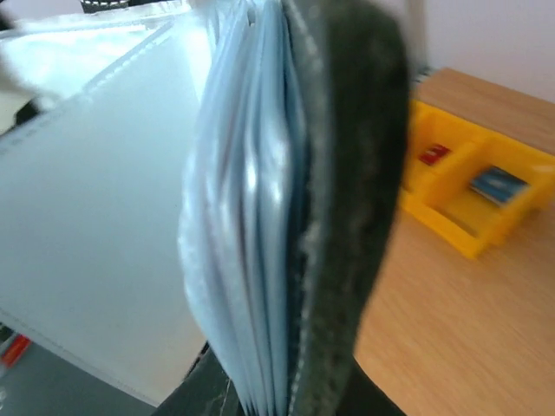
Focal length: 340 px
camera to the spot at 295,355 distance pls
0.063 m.
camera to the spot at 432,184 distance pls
0.533 m.
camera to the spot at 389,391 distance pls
0.439 m.
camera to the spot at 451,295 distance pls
0.483 m.
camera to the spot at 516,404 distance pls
0.384 m.
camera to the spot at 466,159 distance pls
0.541 m.
